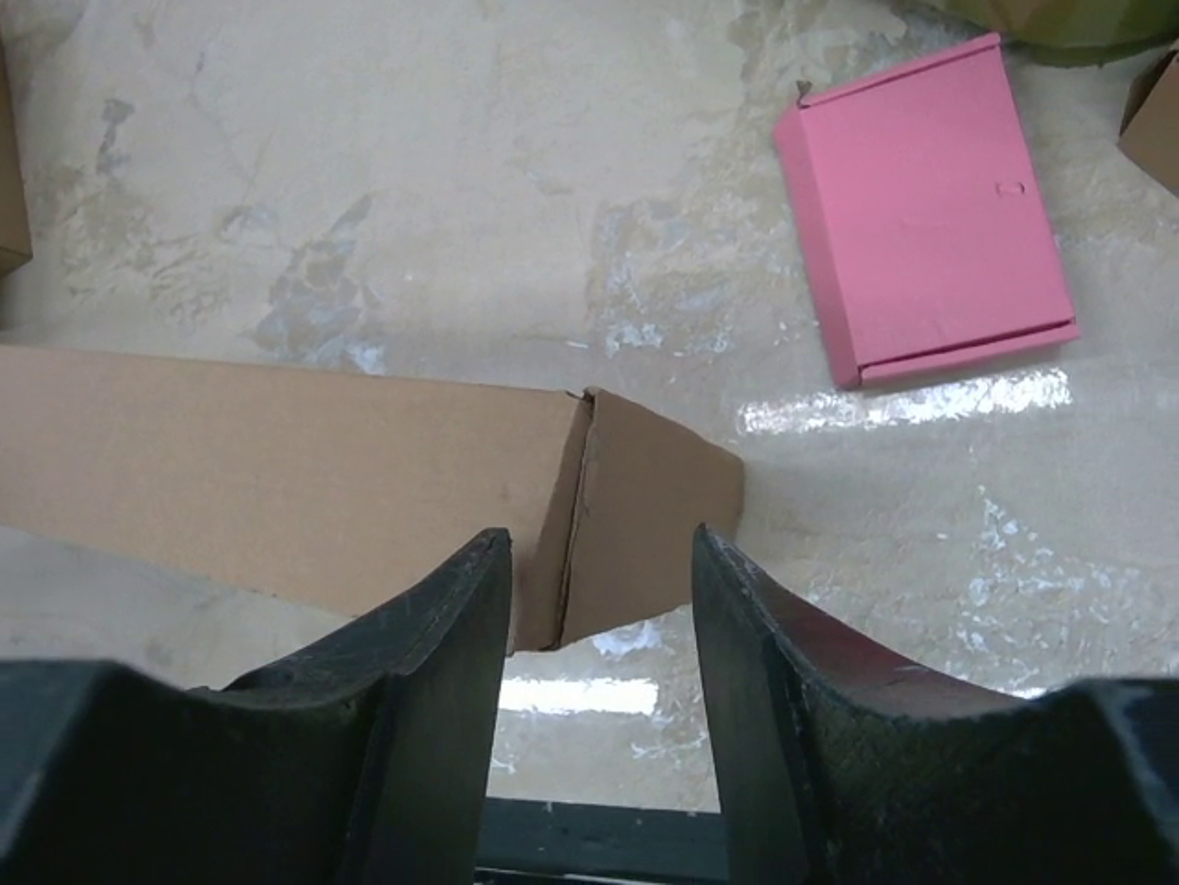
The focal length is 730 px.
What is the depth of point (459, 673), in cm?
9.5
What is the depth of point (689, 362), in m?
0.350
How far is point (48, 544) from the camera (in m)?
0.500
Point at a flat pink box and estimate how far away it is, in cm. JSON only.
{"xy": [922, 212], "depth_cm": 29.3}
